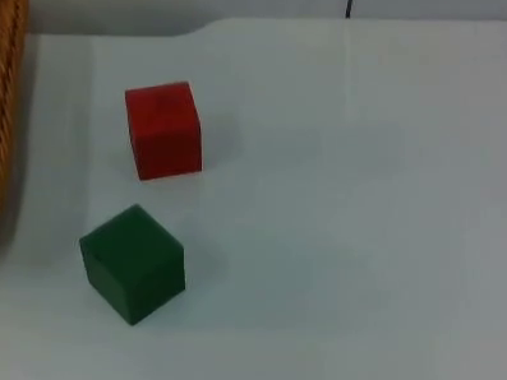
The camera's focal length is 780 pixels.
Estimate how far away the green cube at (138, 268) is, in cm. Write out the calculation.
Real size: about 6.6 cm
Opposite edges: (107, 222), (163, 303)
Size in the image = sqrt((163 - 107)^2 + (303 - 222)^2) = 98 px
Distance = focal length * real size / size in the image = 780 * 6.6 / 98 = 52.5 cm
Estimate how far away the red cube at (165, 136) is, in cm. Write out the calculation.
Real size: about 6.6 cm
Opposite edges: (158, 86), (171, 175)
Size in the image = sqrt((171 - 158)^2 + (175 - 86)^2) = 90 px
Distance = focal length * real size / size in the image = 780 * 6.6 / 90 = 57.2 cm
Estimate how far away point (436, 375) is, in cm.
49.7
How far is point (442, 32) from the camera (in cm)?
68.8
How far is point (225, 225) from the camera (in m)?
0.575
